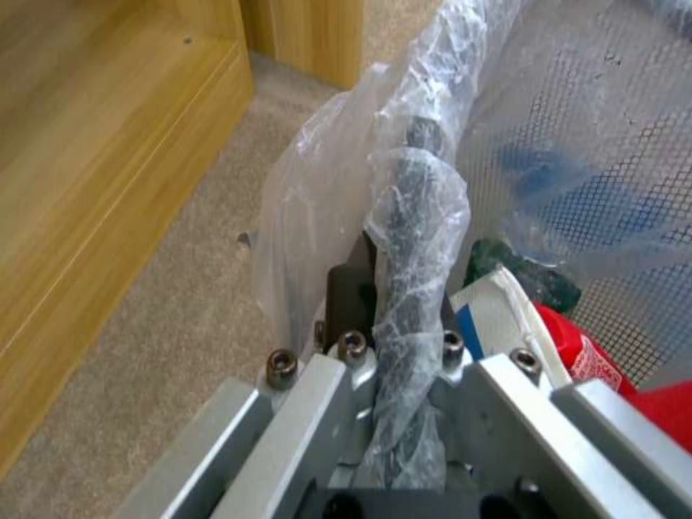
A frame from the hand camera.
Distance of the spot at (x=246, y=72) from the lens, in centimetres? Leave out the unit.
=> 54.7
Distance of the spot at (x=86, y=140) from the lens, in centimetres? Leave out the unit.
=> 42.5
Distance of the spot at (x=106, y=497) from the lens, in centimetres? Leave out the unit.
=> 35.1
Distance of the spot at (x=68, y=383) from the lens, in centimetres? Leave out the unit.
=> 39.1
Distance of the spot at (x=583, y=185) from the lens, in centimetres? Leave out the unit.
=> 18.6
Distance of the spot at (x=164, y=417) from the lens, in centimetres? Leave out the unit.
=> 38.4
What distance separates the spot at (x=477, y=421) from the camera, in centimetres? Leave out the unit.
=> 9.0
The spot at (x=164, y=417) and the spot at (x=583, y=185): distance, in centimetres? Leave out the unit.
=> 41.3
